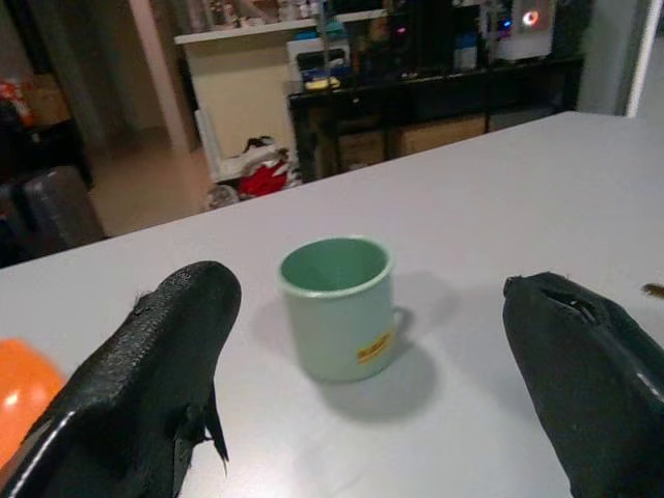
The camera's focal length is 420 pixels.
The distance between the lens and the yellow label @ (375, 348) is 293 mm.
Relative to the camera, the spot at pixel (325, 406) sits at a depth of 290 mm.
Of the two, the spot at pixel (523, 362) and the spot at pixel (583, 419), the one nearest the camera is the spot at pixel (583, 419).
